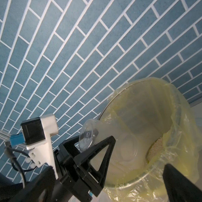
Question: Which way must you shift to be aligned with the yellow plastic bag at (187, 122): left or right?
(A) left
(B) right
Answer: B

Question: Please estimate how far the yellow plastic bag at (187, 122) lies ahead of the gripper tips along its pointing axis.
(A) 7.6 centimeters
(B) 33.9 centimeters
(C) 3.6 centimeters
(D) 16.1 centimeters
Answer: A

